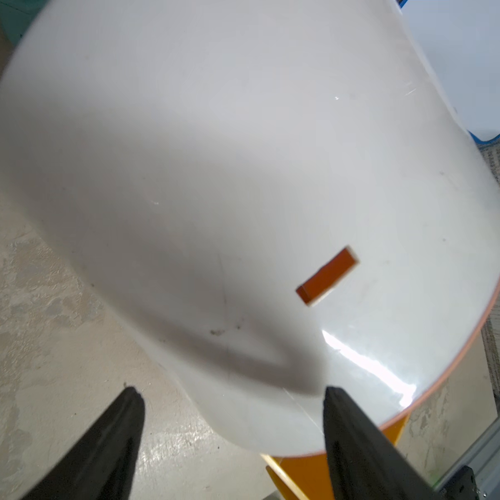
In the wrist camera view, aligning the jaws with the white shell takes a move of 1 cm to the left and 8 cm up.
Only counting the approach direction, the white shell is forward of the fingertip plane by 2 cm.
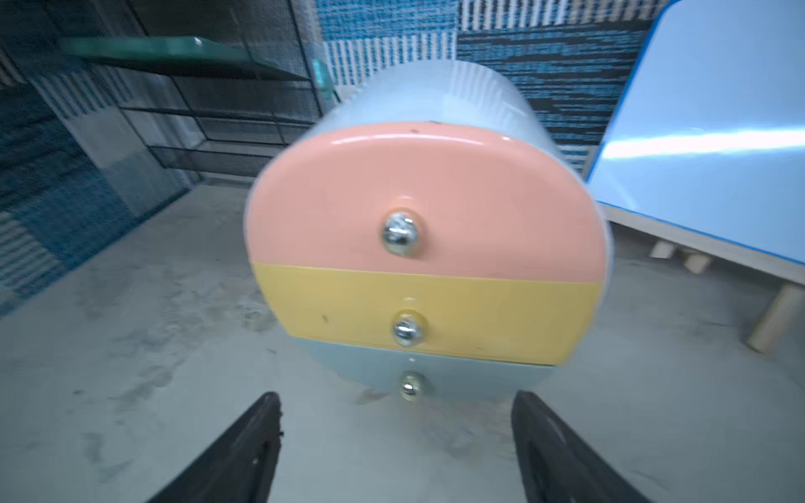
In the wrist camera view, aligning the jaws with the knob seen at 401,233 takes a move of 0 cm to the right and 4 cm up.
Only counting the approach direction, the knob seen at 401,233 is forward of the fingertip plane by 5 cm.
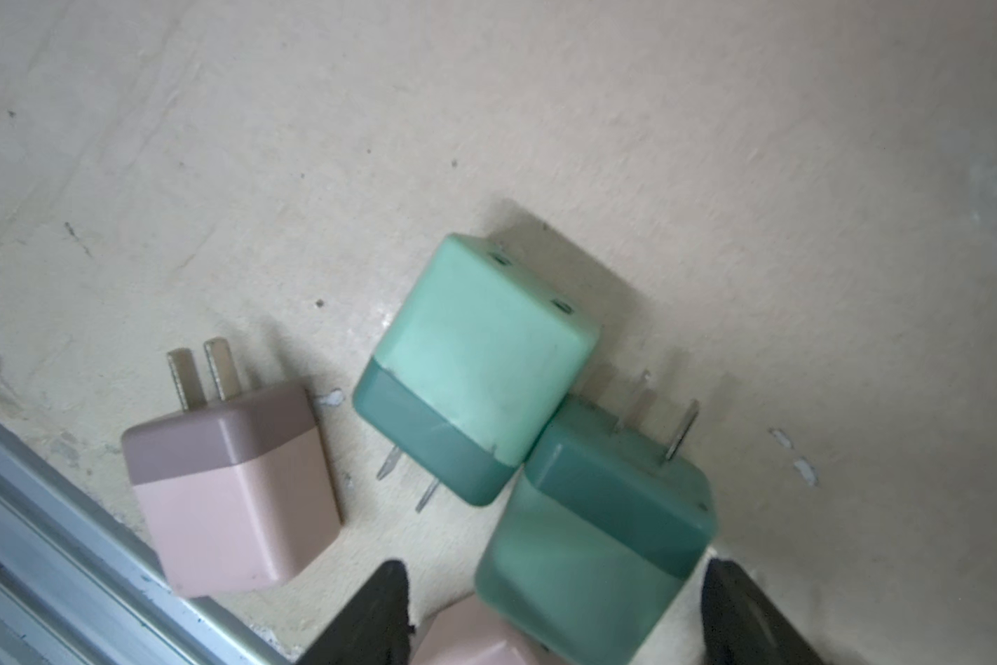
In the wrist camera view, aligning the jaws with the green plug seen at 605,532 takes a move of 1 cm to the right and 1 cm up.
